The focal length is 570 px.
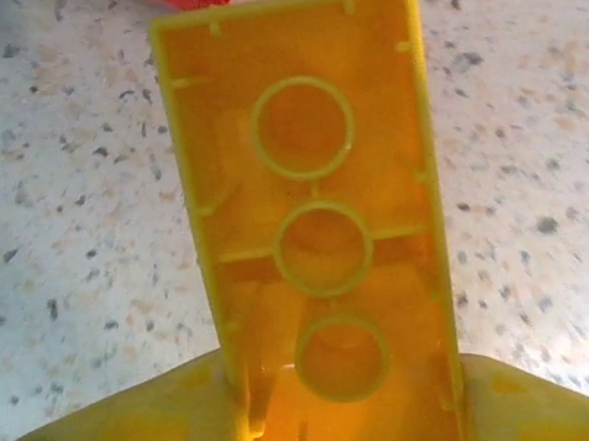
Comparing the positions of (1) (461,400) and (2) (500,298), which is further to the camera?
(2) (500,298)

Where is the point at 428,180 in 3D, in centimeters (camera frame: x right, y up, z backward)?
(1.6, 0.5, -6.7)

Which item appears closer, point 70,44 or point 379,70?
point 379,70

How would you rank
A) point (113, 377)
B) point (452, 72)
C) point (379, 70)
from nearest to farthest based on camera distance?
1. point (379, 70)
2. point (452, 72)
3. point (113, 377)

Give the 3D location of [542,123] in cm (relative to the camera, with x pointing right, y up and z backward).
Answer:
(4.9, 1.9, -10.7)

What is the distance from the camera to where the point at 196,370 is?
0.085 meters

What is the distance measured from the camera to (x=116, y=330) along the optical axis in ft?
0.413

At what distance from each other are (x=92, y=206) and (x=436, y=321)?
78mm

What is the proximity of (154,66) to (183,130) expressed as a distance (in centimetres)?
5.2

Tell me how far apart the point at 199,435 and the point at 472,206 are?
69 mm

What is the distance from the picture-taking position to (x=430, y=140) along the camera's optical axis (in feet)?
0.213

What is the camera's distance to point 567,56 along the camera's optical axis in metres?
0.104

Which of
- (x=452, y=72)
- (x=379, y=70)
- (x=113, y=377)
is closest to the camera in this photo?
(x=379, y=70)

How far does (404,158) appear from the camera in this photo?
6.8cm

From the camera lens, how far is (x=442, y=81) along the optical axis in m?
0.108

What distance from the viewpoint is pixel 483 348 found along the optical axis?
0.385ft

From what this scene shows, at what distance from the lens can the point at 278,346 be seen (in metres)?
0.078

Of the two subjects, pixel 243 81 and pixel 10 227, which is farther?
pixel 10 227

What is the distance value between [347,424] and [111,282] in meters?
0.065

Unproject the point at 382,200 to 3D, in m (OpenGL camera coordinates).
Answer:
(0.011, 0.002, -0.070)

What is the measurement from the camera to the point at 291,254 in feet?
0.236

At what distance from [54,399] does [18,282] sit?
27 mm
